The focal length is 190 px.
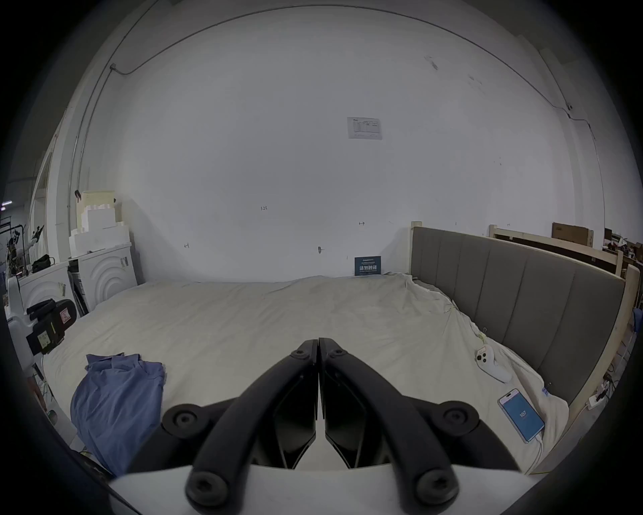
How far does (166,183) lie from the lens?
3.520ft

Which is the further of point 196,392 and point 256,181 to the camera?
point 256,181

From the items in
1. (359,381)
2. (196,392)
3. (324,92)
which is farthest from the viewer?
(324,92)

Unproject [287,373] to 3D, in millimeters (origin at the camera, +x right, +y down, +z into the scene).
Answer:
(-14, 48, 69)

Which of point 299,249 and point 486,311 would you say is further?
point 299,249

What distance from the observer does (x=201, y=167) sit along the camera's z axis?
1065 mm

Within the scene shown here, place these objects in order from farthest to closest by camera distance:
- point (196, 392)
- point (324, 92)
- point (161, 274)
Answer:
1. point (161, 274)
2. point (324, 92)
3. point (196, 392)

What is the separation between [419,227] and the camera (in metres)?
1.028

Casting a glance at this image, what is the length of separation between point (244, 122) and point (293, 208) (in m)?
0.712

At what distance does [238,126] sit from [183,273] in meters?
1.152

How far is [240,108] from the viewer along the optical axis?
0.980 m

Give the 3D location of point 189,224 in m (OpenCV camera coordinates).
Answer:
(-0.960, -0.241, 1.147)

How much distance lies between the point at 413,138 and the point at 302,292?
123.4cm

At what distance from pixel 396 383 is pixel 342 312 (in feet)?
1.248

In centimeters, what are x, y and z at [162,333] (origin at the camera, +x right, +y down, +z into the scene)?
(-62.0, 29.1, 53.0)

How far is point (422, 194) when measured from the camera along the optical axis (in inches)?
44.39

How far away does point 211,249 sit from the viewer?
1.187 meters

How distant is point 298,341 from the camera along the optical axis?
56.0 centimetres

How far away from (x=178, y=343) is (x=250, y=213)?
0.877m

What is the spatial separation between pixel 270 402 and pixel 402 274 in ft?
3.822

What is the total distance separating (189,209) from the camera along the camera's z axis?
1.124 meters

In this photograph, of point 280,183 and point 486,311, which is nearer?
point 486,311

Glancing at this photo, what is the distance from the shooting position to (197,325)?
618 millimetres
